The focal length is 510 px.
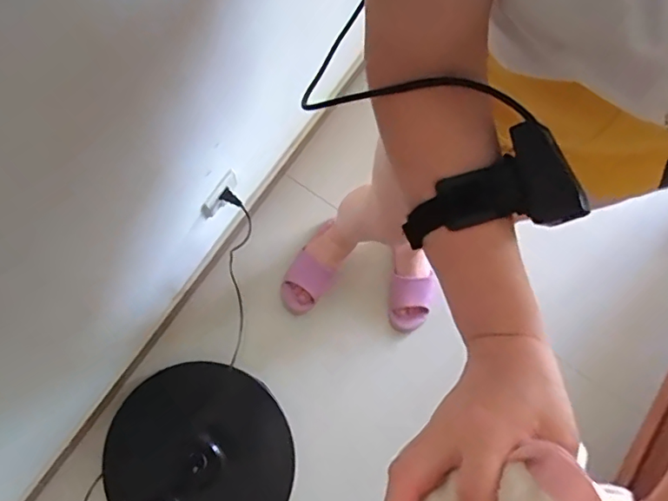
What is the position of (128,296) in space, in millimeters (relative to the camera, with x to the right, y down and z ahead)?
(-339, 76, 798)

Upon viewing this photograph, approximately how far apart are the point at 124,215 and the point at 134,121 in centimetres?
15.6

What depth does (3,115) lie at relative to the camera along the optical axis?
1.058 feet

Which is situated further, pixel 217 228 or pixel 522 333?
pixel 217 228

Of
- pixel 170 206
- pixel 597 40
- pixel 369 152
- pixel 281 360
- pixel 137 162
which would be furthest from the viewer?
pixel 369 152

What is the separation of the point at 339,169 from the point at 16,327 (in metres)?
0.867

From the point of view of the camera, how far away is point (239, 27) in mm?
578

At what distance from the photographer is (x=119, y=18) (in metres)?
0.386

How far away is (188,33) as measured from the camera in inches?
19.83

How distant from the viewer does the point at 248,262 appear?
1189mm

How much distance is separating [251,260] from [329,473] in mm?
496

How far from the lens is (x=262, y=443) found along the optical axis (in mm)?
1109

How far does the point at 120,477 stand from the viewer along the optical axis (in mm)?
961

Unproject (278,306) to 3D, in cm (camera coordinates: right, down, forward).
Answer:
(-13.8, 13.3, 121.9)

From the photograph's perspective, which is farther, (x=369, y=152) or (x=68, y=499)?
(x=369, y=152)

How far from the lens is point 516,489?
0.937 ft

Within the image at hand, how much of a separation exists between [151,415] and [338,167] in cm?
72.5

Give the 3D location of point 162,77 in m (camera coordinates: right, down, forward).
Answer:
(-0.183, -0.183, 0.515)

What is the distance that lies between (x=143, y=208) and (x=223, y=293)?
586 mm

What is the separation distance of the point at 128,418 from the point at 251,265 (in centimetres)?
43.1

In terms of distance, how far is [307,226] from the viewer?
49.88 inches

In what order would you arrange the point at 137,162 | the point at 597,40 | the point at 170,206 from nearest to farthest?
the point at 597,40
the point at 137,162
the point at 170,206

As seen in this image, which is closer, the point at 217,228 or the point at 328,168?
the point at 217,228
